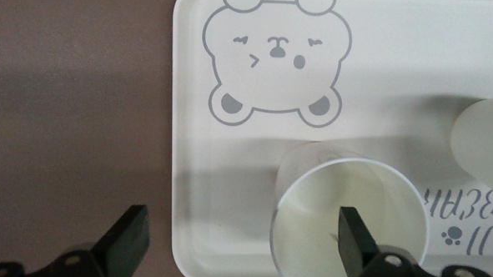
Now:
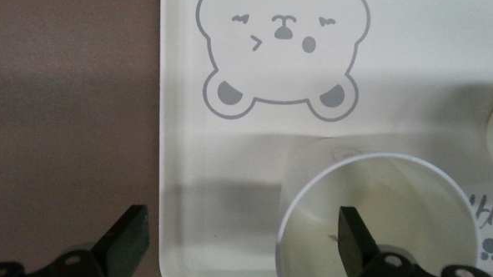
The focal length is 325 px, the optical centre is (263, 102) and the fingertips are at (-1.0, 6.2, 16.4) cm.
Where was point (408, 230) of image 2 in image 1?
[378, 222]
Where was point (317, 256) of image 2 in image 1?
[305, 241]
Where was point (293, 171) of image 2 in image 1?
[285, 170]
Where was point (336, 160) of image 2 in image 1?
[321, 162]
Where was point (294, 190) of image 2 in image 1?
[286, 185]
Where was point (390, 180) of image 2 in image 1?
[366, 179]
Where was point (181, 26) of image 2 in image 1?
[190, 47]
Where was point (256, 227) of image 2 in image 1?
[253, 217]
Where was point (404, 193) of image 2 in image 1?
[378, 189]
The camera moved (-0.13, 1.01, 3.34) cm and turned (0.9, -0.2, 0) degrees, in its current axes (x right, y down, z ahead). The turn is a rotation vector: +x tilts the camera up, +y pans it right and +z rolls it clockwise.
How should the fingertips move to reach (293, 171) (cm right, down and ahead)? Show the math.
Match in image 1: (285, 170)
Lens distortion: small
Corrected for the turn = (285, 170) rotated by (-0.9, 0.2, 0) degrees = (286, 175)
Disparity in x = 286 − 293 = -7 px, too small to triangulate
Depth by eye ≈ 18.7 cm
Right of the camera = (x − centre x) × depth ÷ focal length = (293 − 263) × 18.7 ÷ 325 = 1.7 cm
Down from the camera = (y − centre y) × depth ÷ focal length = (171 − 102) × 18.7 ÷ 325 = 4.0 cm
Offset = (right, down, depth) − fingertips = (1.7, 4.0, 18.7) − (-1.0, 6.2, 16.4) = (2.7, -2.2, 2.3) cm
Between the fingers? no
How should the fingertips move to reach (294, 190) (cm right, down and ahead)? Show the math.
Match in image 1: (286, 185)
Lens distortion: small
Corrected for the turn = (286, 185) rotated by (-0.9, 0.2, 0) degrees = (287, 190)
Disparity in x = 287 − 294 = -7 px, too small to triangulate
Depth by eye ≈ 14.9 cm
Right of the camera = (x − centre x) × depth ÷ focal length = (294 − 263) × 14.9 ÷ 325 = 1.4 cm
Down from the camera = (y − centre y) × depth ÷ focal length = (190 − 102) × 14.9 ÷ 325 = 4.0 cm
Offset = (right, down, depth) − fingertips = (1.4, 4.0, 14.9) − (-1.0, 6.2, 16.4) = (2.4, -2.2, -1.5) cm
Between the fingers? no
